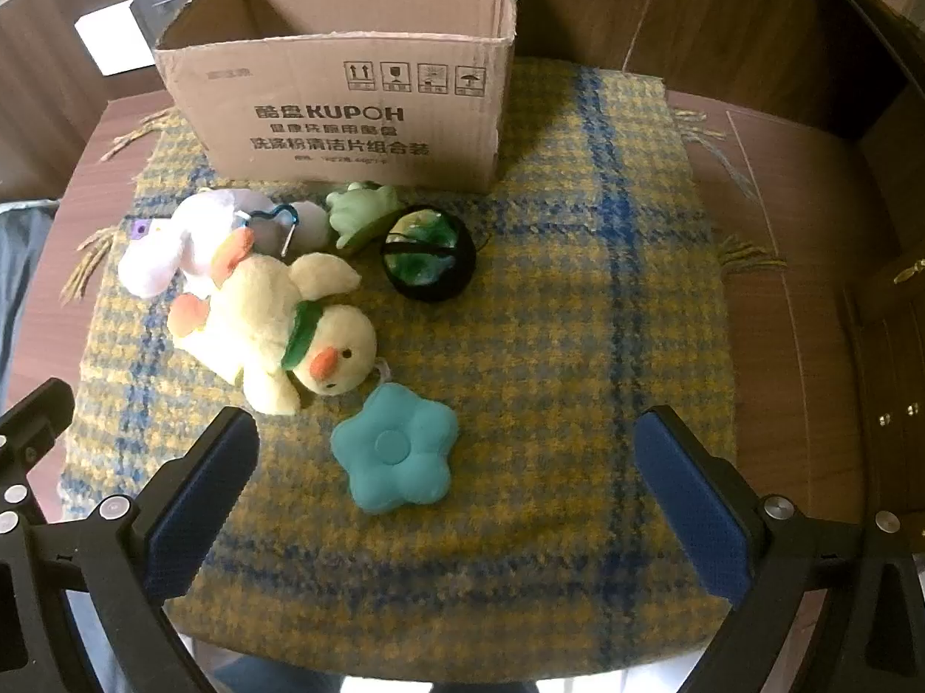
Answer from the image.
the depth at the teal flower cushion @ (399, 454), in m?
0.239 m
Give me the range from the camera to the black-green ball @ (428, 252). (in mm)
296 mm
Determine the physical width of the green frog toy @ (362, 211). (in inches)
2.0 in
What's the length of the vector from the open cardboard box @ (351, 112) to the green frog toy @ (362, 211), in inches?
2.7 in
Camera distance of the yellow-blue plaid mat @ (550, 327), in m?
0.308 m
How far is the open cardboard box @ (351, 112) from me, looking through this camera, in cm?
28.4 cm
